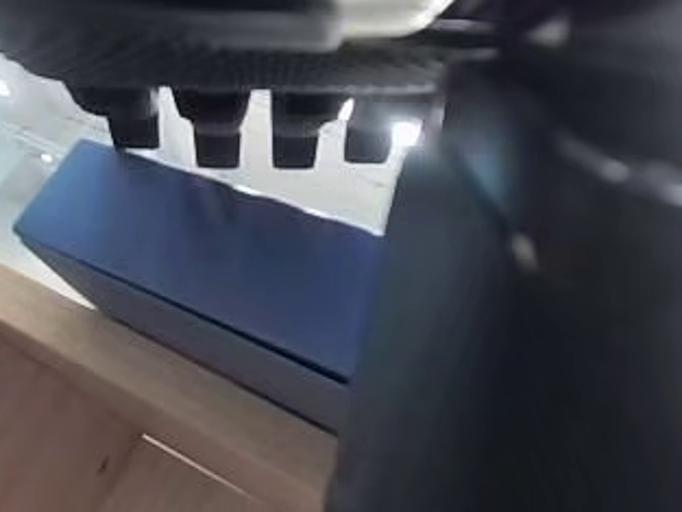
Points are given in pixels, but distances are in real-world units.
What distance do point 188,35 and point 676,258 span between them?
0.045 m

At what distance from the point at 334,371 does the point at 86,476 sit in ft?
1.090

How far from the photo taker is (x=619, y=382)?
0.171 ft

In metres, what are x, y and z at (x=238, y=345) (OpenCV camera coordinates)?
(-0.026, 0.023, 0.165)

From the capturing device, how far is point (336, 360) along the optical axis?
148mm

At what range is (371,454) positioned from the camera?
6.2 cm

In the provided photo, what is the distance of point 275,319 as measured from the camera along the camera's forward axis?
0.155 m

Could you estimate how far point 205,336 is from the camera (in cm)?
17.8

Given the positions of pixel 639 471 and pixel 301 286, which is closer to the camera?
pixel 639 471

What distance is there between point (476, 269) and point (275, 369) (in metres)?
0.115

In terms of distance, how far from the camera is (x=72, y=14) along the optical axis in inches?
2.17

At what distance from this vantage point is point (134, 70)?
7.4 cm

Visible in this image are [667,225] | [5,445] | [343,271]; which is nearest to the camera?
[667,225]

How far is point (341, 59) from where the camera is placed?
6.8cm

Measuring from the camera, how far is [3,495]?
32.0cm

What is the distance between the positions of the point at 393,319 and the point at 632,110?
0.095 feet

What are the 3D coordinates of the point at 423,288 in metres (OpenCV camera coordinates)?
(0.008, 0.003, 0.064)

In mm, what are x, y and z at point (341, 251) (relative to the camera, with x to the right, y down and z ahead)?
(0, -1, 159)

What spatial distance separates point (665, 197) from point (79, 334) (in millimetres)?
202

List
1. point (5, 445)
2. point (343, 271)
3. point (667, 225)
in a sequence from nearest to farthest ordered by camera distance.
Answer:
point (667, 225) → point (343, 271) → point (5, 445)

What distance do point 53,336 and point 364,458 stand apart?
180mm

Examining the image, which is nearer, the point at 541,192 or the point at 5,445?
the point at 541,192

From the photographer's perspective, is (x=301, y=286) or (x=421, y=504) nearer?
(x=421, y=504)
